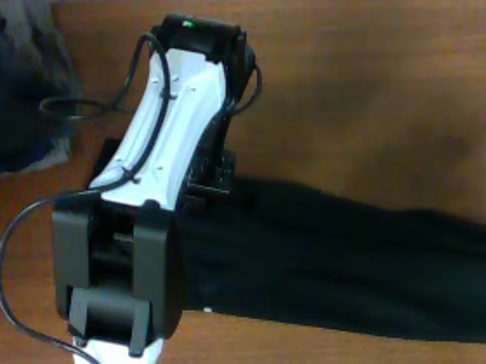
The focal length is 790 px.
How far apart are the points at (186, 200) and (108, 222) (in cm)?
23.4
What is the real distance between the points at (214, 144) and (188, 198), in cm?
7.8
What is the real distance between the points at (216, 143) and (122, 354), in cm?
26.8
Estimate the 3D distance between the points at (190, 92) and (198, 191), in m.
0.206
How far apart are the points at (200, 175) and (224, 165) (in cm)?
4.0
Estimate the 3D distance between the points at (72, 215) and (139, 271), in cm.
6.6
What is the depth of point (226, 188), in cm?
86.2
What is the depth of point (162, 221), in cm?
59.7
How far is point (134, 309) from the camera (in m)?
0.632
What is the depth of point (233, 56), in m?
0.737
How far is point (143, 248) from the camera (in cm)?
60.2
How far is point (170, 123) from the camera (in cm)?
66.1
